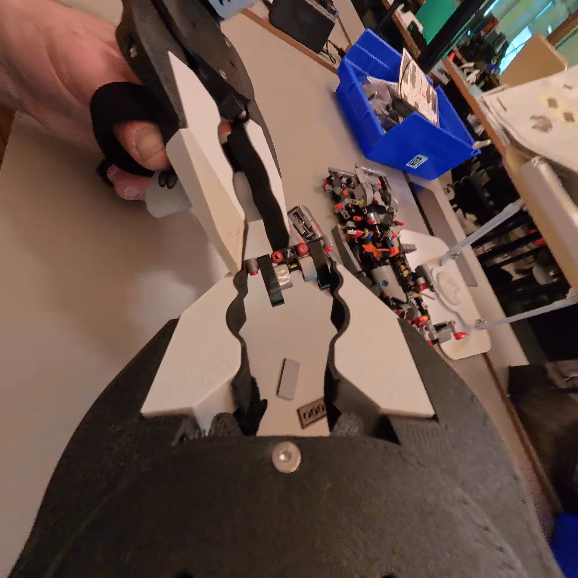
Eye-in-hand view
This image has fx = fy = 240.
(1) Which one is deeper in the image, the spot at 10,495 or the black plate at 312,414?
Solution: The black plate at 312,414.
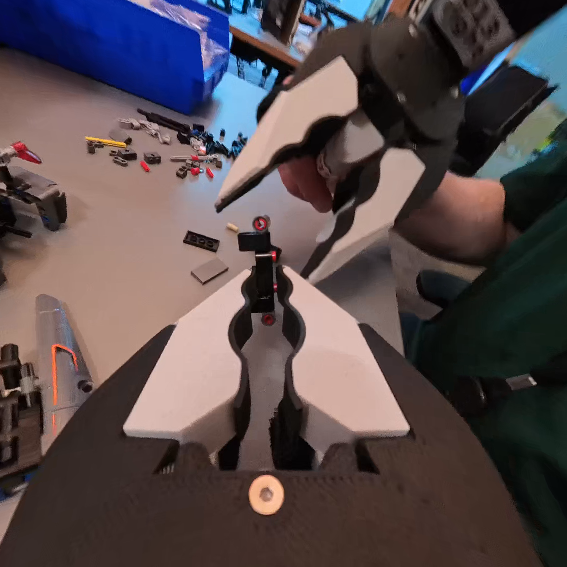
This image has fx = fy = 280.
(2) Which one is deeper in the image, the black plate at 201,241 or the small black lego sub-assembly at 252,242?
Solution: The black plate.
